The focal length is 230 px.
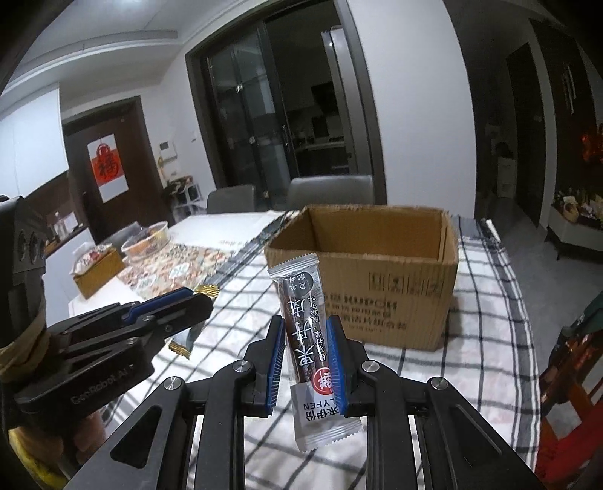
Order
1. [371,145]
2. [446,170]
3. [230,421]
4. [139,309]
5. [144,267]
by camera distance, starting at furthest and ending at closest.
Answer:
[371,145] → [446,170] → [144,267] → [139,309] → [230,421]

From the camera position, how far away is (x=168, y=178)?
6.887 ft

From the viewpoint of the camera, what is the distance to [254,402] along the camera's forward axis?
64 mm

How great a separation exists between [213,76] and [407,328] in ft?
7.713

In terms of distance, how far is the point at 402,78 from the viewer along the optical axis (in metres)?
0.930

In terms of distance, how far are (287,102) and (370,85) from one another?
9.435ft

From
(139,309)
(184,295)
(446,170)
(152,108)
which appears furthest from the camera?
(152,108)

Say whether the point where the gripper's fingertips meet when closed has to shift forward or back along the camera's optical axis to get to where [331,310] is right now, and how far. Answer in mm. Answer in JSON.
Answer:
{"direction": "forward", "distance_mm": 172}

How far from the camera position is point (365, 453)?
179 mm

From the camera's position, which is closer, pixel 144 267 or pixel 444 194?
pixel 144 267

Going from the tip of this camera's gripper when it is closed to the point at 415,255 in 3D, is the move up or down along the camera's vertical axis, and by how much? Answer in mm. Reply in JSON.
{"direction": "up", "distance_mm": 43}

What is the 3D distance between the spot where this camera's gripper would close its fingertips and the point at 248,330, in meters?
0.287

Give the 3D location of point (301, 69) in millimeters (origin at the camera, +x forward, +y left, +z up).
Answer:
(2833, 63, 3061)

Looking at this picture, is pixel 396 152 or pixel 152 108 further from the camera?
pixel 152 108

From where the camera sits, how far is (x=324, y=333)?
0.375ft

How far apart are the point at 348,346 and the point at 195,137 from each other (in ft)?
7.837

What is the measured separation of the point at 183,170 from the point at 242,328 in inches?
94.72

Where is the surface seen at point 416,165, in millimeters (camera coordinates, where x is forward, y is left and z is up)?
(1199, -666, 564)

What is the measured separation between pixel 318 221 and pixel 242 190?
73.7 centimetres

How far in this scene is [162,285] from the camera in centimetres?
59.2

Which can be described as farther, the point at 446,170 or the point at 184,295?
the point at 446,170

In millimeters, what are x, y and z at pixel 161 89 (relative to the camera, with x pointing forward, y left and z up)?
(1657, 1578, 1857)

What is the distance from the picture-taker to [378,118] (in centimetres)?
114.6

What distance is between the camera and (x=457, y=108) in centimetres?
87.7

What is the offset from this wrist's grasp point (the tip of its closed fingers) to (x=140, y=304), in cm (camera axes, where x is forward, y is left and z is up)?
(0.1, 11.5, 0.5)

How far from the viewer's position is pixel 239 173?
6.624ft

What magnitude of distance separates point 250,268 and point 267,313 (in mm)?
182
